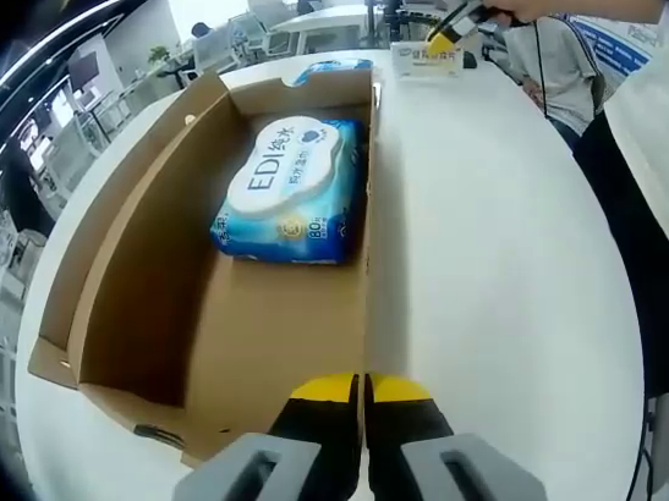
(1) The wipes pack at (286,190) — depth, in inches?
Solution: 6.3 in
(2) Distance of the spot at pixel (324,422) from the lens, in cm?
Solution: 6.7 cm
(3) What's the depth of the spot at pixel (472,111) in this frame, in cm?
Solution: 30.0 cm
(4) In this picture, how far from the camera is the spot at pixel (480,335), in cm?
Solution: 15.0 cm
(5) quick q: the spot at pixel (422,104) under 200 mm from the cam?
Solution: no
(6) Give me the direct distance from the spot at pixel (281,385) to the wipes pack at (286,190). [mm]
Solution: 127 mm
